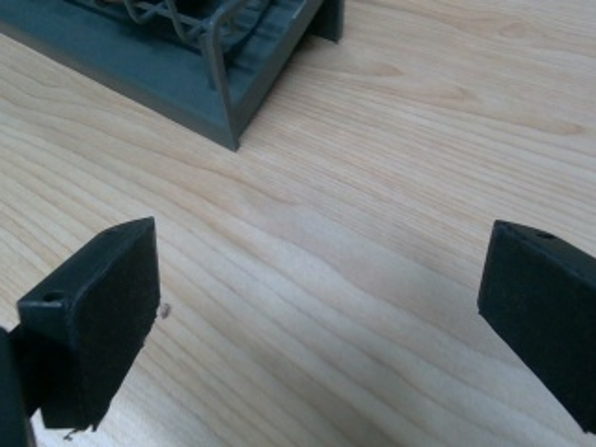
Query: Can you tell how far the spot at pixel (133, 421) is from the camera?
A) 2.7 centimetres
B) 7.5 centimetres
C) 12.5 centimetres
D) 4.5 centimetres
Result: C
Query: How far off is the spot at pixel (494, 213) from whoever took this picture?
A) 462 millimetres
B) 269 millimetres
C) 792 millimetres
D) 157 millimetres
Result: D
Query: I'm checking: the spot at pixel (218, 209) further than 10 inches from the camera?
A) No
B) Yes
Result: A
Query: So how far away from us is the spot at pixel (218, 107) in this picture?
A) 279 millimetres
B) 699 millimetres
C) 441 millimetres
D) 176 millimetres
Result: D
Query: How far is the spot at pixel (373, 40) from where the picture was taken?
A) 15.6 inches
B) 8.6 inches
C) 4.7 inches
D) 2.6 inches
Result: B
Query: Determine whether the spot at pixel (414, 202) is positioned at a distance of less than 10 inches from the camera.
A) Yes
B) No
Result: A
